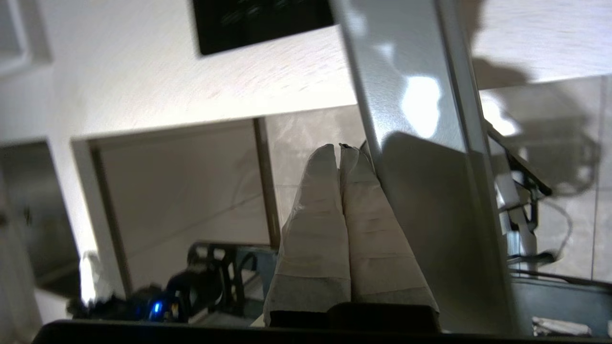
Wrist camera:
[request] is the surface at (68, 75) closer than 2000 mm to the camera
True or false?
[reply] true
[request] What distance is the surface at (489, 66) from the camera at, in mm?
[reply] 311 mm
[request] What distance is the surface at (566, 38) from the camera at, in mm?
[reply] 281 mm
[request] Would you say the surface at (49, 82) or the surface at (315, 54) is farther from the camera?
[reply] the surface at (49, 82)
